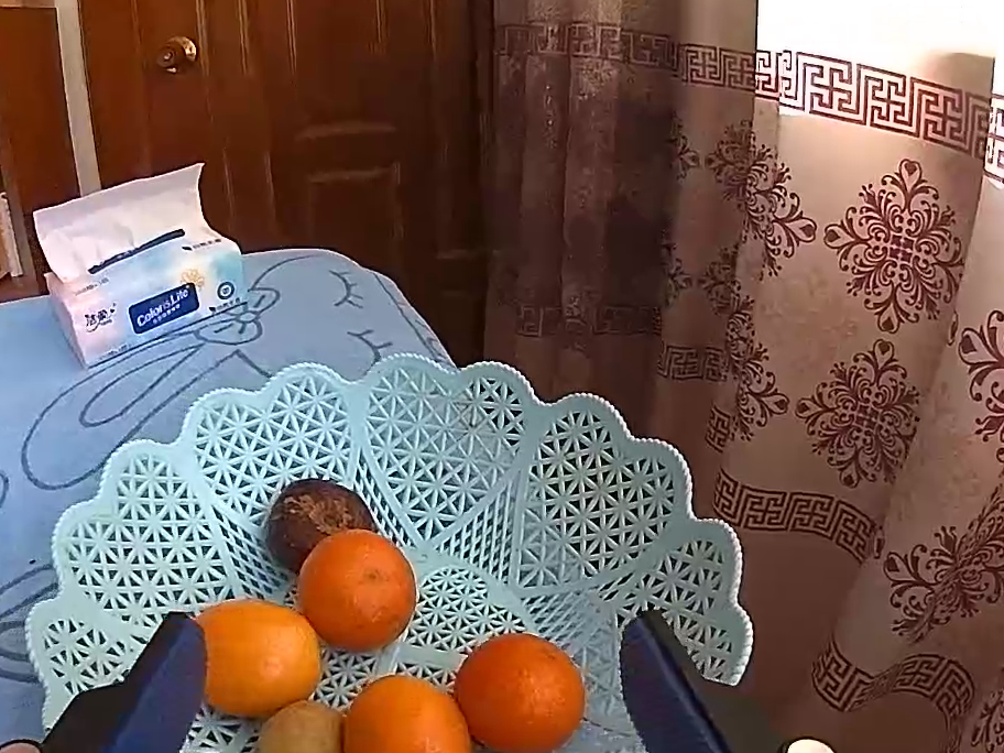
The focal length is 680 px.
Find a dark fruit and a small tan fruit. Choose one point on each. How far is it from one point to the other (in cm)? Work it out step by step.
Dark fruit: at (313, 517), depth: about 24.4 cm
Small tan fruit: at (302, 741), depth: about 17.6 cm
Difference in the image plane: about 5.7 cm
Depth difference = 24.4 - 17.6 = 6.8 cm
Distance = sqrt(difference in the image plane^2 + depth difference^2) = sqrt(5.7^2 + 6.8^2) = 8.9 cm
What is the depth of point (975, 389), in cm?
28.0
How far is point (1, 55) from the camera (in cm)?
83.9
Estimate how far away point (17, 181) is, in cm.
96.7
